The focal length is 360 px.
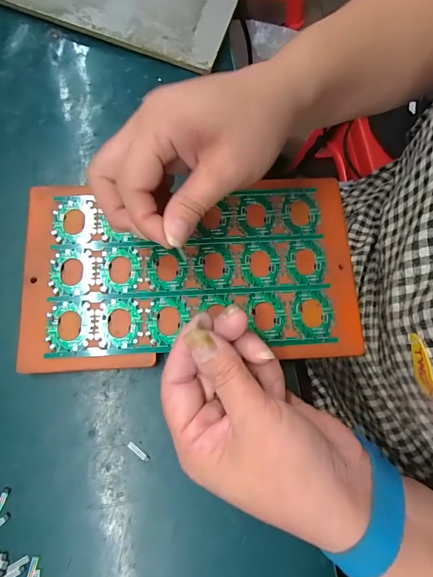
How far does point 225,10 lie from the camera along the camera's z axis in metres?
0.318

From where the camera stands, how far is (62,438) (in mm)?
247

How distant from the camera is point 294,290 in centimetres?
26.2

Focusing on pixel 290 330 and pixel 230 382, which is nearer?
pixel 230 382

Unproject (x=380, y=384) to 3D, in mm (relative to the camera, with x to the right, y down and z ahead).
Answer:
(134, 79, 294)

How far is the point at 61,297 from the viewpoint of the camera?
25.5 centimetres

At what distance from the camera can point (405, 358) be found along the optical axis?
0.707ft

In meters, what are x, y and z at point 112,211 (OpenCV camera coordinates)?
(-0.061, -0.045, 0.212)

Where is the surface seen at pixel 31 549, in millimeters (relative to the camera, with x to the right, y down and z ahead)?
(-119, 168, 231)

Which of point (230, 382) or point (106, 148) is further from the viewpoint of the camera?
point (106, 148)

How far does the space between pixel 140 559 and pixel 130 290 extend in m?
0.174

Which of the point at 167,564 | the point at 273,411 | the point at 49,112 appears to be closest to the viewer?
the point at 273,411

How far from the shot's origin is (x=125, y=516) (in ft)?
0.776

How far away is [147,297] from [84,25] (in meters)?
0.263

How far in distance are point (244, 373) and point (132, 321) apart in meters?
0.103

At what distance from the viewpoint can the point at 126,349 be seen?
24.8 centimetres

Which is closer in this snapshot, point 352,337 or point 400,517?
point 400,517

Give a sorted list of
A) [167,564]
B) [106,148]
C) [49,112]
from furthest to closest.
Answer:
[49,112] → [167,564] → [106,148]

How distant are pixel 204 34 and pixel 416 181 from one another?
230 mm

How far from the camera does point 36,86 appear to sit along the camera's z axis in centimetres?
31.9

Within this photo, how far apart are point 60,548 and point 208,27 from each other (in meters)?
0.420

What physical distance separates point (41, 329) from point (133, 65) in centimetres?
24.8

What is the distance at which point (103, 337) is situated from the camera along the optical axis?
0.819 feet
